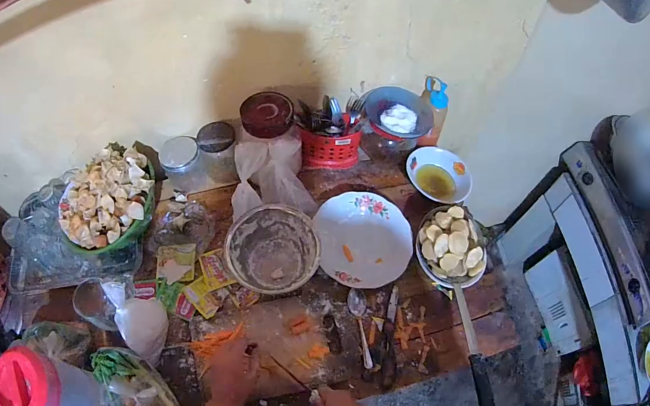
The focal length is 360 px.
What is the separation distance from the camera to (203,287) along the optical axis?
676 mm

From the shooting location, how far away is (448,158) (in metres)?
0.858

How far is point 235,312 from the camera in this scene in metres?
0.647

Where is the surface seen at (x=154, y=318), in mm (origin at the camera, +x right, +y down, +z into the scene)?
(-290, 196, 547)

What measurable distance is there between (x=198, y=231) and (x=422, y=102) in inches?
23.08

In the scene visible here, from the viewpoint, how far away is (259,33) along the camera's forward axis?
61.6 cm

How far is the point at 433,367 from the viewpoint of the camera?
2.061 ft

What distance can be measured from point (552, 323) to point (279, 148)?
1639 millimetres

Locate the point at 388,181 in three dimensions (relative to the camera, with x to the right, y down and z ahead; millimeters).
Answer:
(155, -52, 866)

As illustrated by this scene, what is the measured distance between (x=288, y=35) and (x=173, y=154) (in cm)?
36.5

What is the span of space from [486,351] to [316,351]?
38.4 cm

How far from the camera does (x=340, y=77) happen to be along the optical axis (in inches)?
29.66

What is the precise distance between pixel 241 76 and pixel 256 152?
193 mm

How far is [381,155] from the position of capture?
86.8 centimetres

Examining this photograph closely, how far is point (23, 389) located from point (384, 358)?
24.63 inches

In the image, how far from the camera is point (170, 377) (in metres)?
0.573

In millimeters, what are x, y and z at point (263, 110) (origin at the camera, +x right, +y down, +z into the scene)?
(-114, -181, 675)

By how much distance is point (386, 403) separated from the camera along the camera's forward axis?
1276 millimetres
